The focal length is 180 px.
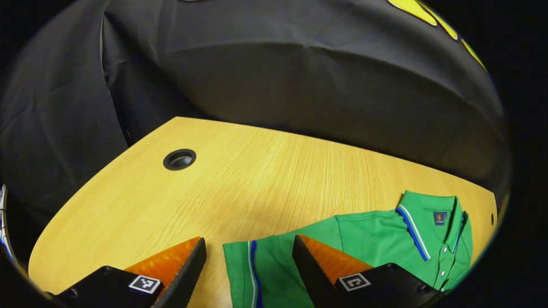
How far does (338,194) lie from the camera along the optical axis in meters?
0.20

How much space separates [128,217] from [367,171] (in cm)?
32.1

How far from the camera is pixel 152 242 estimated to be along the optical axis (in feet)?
0.40

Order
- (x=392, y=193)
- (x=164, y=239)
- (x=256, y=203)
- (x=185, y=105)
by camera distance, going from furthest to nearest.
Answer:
1. (x=185, y=105)
2. (x=392, y=193)
3. (x=256, y=203)
4. (x=164, y=239)

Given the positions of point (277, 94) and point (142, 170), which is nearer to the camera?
point (142, 170)

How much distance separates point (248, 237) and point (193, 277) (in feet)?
0.22

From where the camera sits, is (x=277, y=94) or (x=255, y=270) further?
(x=277, y=94)

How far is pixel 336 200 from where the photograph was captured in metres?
0.19

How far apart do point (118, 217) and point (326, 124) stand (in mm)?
346

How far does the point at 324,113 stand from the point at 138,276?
0.32m

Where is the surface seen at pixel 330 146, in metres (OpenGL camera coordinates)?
(0.096, 0.015, -0.291)

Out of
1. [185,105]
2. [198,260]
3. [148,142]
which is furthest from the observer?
[185,105]

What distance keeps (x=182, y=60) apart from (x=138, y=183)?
0.27 metres

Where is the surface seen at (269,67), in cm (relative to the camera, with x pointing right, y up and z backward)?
(-0.3, 15.9, -26.1)

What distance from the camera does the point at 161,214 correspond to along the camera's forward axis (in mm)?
151

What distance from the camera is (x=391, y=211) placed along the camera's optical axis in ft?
0.57

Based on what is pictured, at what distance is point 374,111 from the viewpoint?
256 mm

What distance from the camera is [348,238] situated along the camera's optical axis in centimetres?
14.4

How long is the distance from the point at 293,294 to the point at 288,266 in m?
0.03

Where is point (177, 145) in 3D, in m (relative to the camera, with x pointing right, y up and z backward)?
(-0.158, 0.019, -0.265)

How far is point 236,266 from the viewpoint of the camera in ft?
0.39

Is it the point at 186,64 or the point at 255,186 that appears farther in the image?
the point at 186,64

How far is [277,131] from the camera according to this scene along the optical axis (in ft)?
1.06
